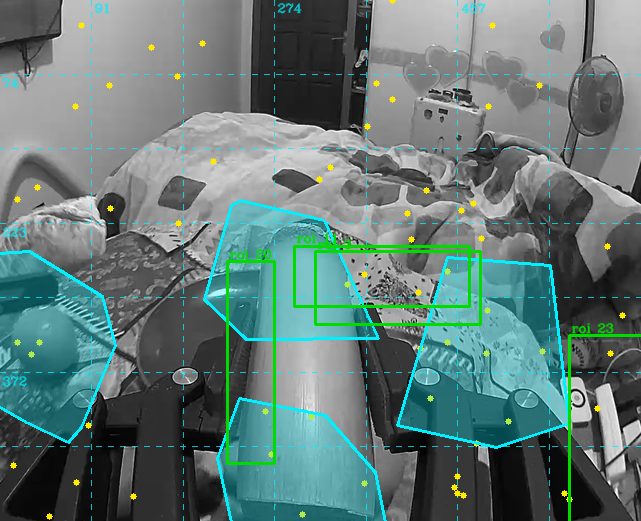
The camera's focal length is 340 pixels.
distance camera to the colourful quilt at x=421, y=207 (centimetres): 62
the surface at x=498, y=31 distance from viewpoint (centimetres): 142
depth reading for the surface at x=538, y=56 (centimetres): 142
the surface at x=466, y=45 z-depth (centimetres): 154
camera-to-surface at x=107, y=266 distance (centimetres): 36
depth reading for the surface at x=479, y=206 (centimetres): 78
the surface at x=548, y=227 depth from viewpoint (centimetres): 55
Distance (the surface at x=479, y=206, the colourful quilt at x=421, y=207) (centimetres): 27
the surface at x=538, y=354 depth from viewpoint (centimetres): 45
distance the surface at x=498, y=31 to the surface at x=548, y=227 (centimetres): 163
